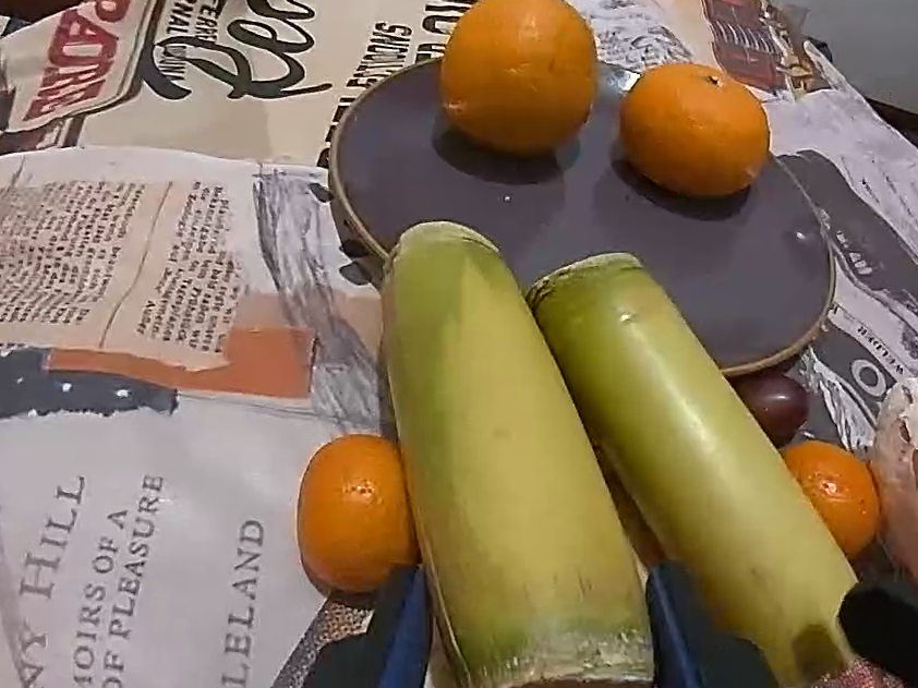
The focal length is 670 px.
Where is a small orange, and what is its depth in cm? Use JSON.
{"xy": [355, 524], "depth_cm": 12.9}
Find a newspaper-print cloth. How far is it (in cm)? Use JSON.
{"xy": [64, 327], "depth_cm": 15.2}
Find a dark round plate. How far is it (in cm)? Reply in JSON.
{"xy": [744, 268], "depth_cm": 24.5}
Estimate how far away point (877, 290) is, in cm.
26.8
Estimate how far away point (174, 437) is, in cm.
14.8
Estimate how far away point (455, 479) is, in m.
0.115
